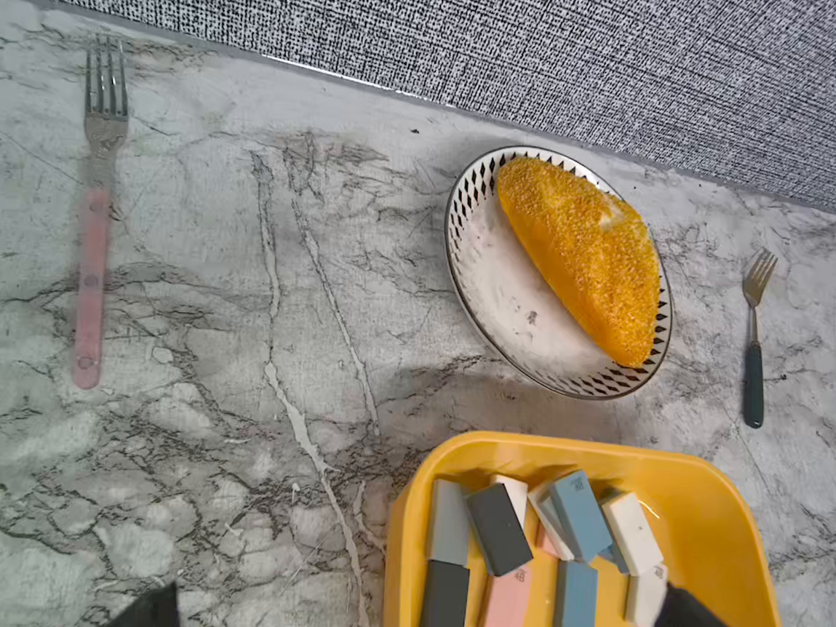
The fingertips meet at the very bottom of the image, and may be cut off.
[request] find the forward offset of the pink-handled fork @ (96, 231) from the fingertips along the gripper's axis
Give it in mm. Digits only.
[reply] 217
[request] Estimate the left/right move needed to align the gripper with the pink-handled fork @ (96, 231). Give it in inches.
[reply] 7.1 to the left
